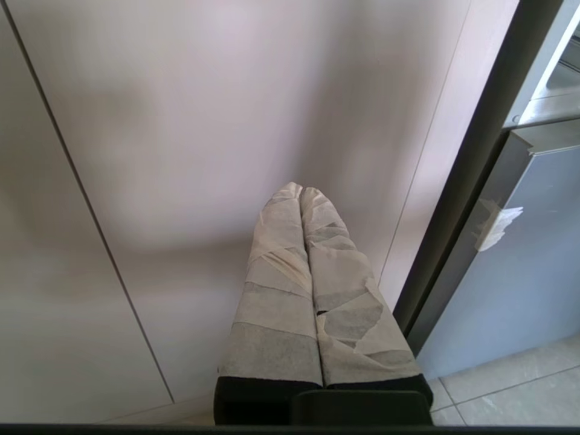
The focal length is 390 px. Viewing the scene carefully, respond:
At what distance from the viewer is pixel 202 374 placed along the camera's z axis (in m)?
0.831

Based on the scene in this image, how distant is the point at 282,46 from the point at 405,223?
393 mm

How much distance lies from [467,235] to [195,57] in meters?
0.516

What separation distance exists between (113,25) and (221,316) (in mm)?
499

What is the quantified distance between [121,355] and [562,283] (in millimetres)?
897

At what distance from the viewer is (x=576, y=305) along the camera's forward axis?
1002mm

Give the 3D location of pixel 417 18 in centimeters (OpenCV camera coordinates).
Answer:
(13.2, -20.9, 42.4)

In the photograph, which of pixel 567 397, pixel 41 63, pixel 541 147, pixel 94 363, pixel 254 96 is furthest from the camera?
pixel 567 397

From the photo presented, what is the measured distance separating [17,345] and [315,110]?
0.553m

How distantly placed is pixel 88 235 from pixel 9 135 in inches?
5.96

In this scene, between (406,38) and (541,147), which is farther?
(541,147)

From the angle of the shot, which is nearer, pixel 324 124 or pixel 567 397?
pixel 324 124

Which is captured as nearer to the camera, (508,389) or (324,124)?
(324,124)

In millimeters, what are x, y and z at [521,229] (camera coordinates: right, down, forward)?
(361, 18, 644)

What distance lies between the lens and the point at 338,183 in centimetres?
55.9

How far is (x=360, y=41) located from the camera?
421 millimetres

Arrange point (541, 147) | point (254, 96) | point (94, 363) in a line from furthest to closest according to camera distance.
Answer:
point (94, 363), point (541, 147), point (254, 96)

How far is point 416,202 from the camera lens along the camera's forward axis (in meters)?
0.650

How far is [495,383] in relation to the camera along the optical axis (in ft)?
3.635

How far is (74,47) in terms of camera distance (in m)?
0.329

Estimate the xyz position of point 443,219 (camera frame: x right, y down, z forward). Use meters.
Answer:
(0.267, 0.002, 0.715)

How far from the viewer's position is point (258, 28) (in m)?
0.375

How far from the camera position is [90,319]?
22.92 inches
